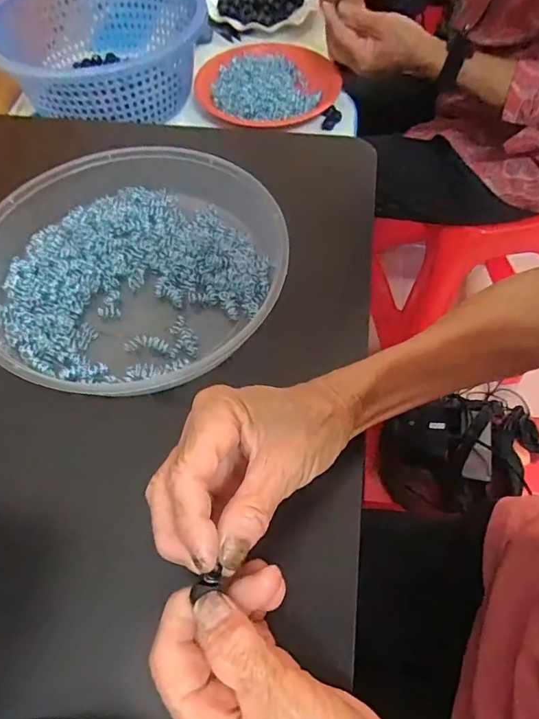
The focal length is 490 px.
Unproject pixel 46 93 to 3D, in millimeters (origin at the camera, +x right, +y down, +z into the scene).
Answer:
(-268, -317, 609)

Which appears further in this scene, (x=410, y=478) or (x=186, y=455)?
(x=410, y=478)

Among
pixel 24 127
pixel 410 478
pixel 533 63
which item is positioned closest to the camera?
pixel 24 127

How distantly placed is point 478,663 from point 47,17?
94.1 cm

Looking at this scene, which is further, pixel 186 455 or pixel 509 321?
pixel 509 321

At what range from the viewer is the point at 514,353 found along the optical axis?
1.054 feet

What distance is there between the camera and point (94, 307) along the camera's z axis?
0.374 m

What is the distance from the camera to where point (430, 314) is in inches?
41.01

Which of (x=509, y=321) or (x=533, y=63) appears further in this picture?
(x=533, y=63)

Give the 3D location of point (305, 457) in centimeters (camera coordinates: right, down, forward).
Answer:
(1.8, 4.9, 24.0)

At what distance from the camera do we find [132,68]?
58.6cm

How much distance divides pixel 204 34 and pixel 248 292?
2.139 feet

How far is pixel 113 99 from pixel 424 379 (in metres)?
0.532

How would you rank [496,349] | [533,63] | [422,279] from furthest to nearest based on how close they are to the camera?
1. [422,279]
2. [533,63]
3. [496,349]

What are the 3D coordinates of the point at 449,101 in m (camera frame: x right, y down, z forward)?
(0.276, -0.392, 0.773)

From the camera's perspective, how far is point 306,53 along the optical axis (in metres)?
0.740

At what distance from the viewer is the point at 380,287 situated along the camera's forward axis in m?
1.033

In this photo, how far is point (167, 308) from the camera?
0.383 m

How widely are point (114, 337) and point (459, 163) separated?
624 mm

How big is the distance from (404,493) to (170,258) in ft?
2.161

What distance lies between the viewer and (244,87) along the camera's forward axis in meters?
0.686

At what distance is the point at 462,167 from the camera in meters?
0.756

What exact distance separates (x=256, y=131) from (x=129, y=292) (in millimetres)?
368
